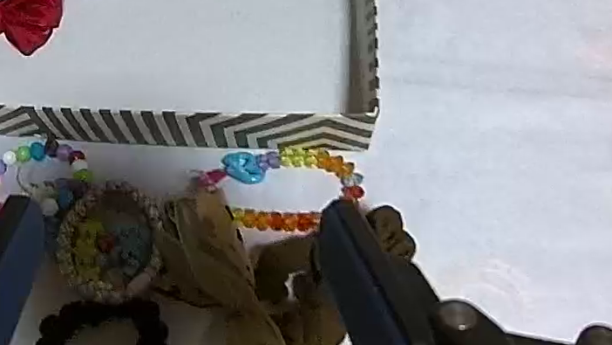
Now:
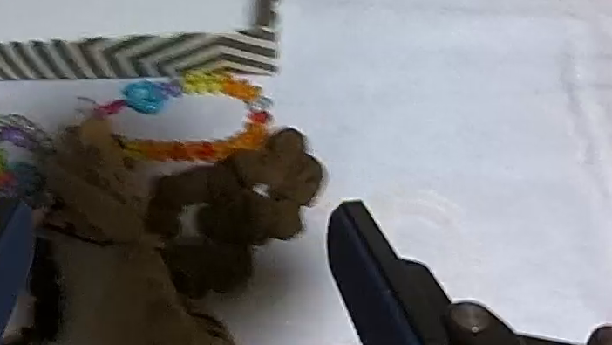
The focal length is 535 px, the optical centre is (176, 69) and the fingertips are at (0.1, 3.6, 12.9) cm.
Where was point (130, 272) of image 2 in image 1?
[240, 335]
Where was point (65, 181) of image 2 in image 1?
[174, 247]
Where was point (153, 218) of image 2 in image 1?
[260, 285]
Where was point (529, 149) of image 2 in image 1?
[582, 223]
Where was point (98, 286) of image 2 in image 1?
out of view
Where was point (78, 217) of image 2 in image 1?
[185, 282]
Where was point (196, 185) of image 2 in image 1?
[297, 254]
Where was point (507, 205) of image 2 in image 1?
[561, 273]
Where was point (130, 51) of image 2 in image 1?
[238, 127]
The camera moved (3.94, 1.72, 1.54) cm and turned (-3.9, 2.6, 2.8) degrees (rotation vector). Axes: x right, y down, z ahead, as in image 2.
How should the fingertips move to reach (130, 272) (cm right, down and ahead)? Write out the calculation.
Same point in image 1: (240, 335)
Lens distortion: too large to triangulate
Depth by eye ≈ 18.6 cm
Right of the camera ≈ -1.7 cm
Down from the camera ≈ 7.4 cm
From the fingertips = (right, down, depth) − fingertips = (-1.7, 7.4, 18.6) − (0.1, 3.6, 12.9) = (-1.8, 3.8, 5.7) cm
If I closed now, would that point be between the fingertips? no
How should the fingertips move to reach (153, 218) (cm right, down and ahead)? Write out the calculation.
Same point in image 1: (260, 285)
Lens distortion: too large to triangulate
Depth by eye ≈ 21.1 cm
Right of the camera ≈ -0.9 cm
Down from the camera ≈ 6.1 cm
From the fingertips = (right, down, depth) − fingertips = (-0.9, 6.1, 21.1) − (0.1, 3.6, 12.9) = (-1.0, 2.5, 8.2) cm
If I closed now, would that point be between the fingertips? no
